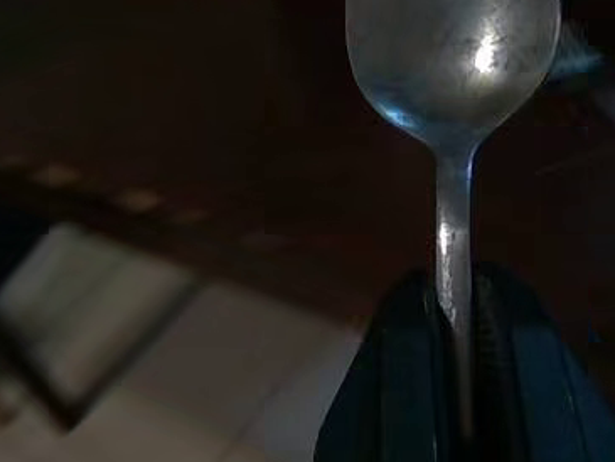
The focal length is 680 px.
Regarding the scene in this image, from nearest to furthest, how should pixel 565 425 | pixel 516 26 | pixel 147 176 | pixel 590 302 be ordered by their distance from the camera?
pixel 565 425, pixel 516 26, pixel 590 302, pixel 147 176

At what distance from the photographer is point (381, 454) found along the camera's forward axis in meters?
0.07

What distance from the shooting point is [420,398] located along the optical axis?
2.96 inches

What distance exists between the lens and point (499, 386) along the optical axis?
0.08m

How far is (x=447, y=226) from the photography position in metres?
0.11

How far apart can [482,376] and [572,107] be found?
0.26m

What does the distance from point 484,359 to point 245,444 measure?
97.6 cm

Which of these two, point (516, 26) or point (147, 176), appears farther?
point (147, 176)

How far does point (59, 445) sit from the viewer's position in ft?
3.65

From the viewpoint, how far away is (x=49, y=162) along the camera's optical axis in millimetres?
427

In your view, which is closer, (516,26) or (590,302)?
(516,26)

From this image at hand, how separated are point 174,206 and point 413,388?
11.02 inches

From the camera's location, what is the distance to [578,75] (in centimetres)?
32.7

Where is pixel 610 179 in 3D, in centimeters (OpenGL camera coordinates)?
(12.2, 2.1, -26.5)

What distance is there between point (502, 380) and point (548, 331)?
0.033ft

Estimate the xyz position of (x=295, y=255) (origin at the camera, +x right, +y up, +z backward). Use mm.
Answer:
(-4, -10, -285)

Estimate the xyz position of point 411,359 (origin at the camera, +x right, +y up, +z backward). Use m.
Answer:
(0.012, -0.015, -0.080)

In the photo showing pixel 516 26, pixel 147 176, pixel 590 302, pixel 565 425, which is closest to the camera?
pixel 565 425

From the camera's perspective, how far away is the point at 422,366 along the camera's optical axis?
0.08m

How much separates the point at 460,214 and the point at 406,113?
0.03 meters

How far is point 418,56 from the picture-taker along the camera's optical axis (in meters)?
0.12
